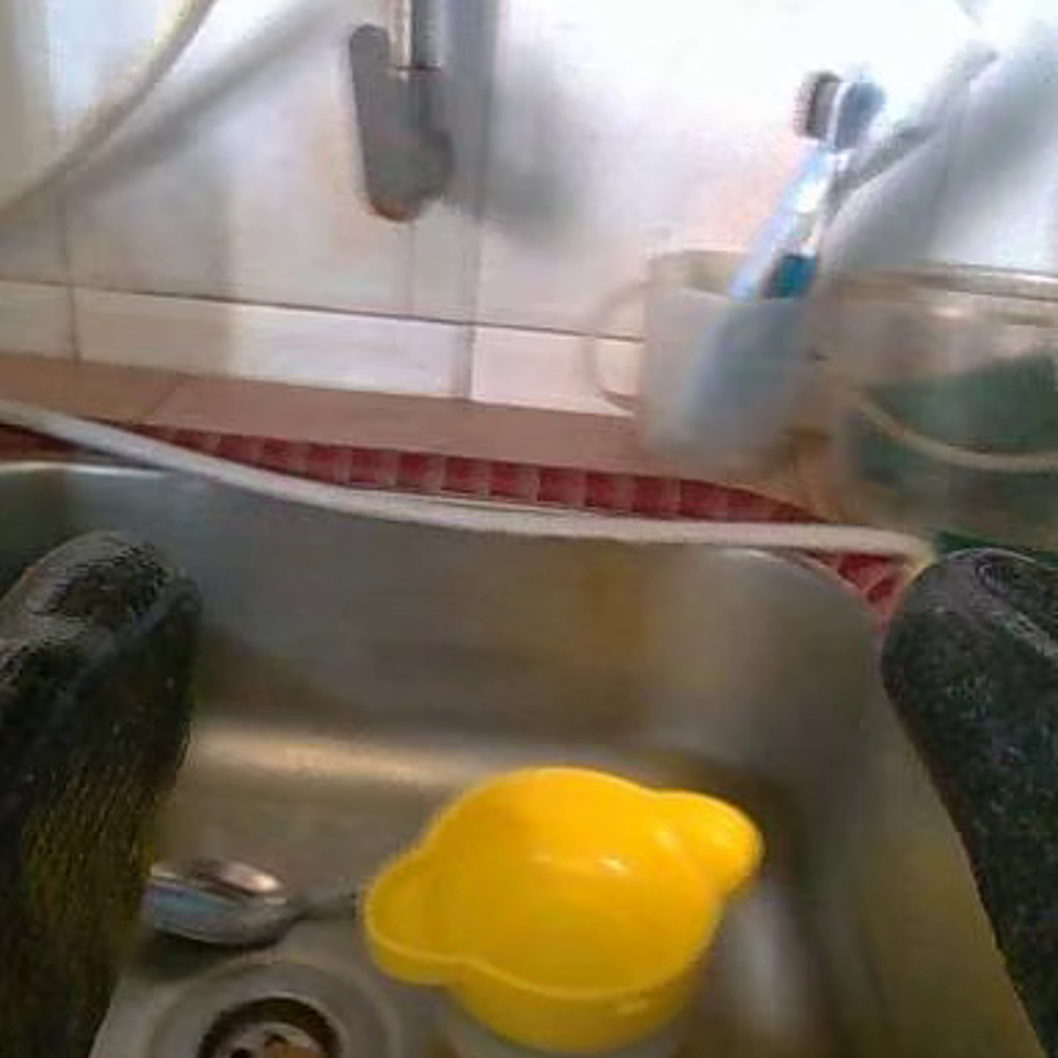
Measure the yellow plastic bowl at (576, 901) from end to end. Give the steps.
True span ~ 10.4 cm
Endpoints: (431, 827), (698, 963)
Apparent span = sqrt((698 - 431)**2 + (963 - 827)**2) = 300 px
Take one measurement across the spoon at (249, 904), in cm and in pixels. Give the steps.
True span ~ 3.2 cm
Endpoints: (249, 866), (249, 946)
Apparent span = 946 - 866 = 80 px
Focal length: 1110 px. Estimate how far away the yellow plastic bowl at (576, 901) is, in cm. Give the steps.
Distance = focal length * true span / apparent span = 1110 * 10.4 / 300 = 38.5 cm
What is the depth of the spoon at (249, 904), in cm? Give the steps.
Distance = focal length * true span / apparent span = 1110 * 3.2 / 80 = 44.4 cm
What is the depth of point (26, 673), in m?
0.072
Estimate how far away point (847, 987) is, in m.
0.356
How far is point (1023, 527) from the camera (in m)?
0.385
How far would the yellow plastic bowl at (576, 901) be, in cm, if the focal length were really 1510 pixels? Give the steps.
Distance = focal length * true span / apparent span = 1510 * 10.4 / 300 = 52.3 cm
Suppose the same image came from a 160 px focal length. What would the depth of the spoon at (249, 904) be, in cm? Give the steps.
Distance = focal length * true span / apparent span = 160 * 3.2 / 80 = 6.4 cm
